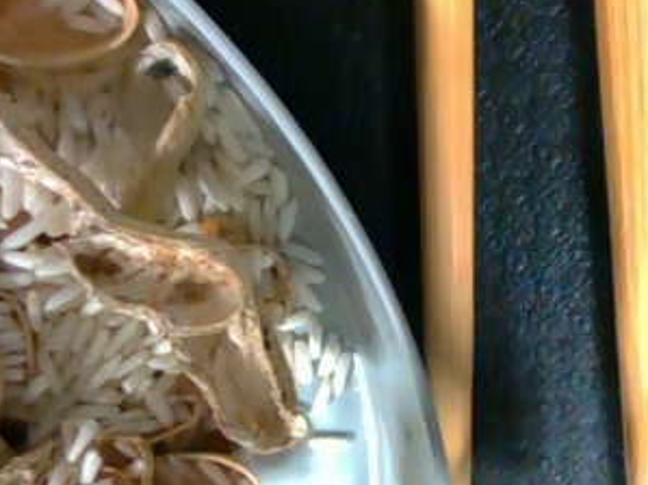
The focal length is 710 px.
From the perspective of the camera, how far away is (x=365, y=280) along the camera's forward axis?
9.1 cm

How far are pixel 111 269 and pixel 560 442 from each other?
67mm

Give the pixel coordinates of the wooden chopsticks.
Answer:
(445, 228)

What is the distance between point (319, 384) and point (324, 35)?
1.82 inches

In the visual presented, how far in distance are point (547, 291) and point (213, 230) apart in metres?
0.045

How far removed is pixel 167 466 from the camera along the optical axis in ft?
0.333

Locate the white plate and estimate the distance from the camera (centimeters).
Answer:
(369, 423), 10.1 centimeters

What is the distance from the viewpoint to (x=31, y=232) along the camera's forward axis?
96 millimetres

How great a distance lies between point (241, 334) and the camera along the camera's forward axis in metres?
0.090

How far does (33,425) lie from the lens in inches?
3.99

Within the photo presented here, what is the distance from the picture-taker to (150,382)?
3.93 inches

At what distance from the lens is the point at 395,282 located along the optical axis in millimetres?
100

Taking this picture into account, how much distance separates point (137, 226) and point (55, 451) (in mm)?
35

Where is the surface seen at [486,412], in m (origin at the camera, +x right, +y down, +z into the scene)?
(0.024, 0.026, 0.102)

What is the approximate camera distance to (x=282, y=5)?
94 mm

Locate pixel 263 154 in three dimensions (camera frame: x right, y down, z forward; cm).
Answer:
(-0.7, -1.1, 9.2)
